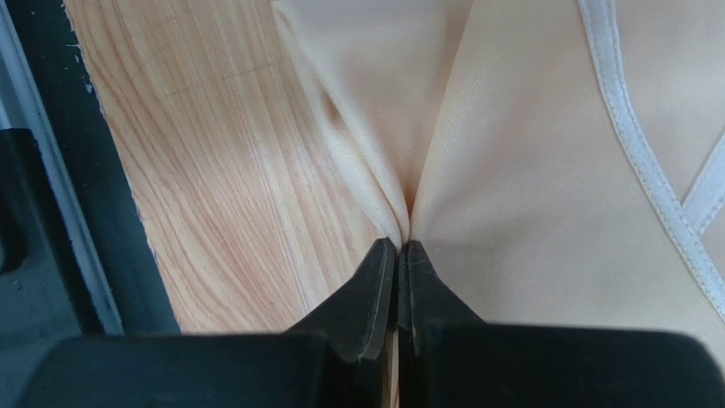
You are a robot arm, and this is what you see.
What's the distance from my viewpoint to pixel [161, 240]?
=> 18.7 cm
how far is it pixel [323, 93] to pixel [138, 154]
=> 7.7 cm
Depth check: which is nearer the camera, pixel [48, 214] or pixel [521, 7]?
=> pixel [521, 7]
Given 30 cm, is pixel [274, 263] nearer the camera than that? Write 1 for yes and 0 for no.
=> 1
How far is pixel [48, 214] to pixel [161, 240]?
=> 4.9 cm
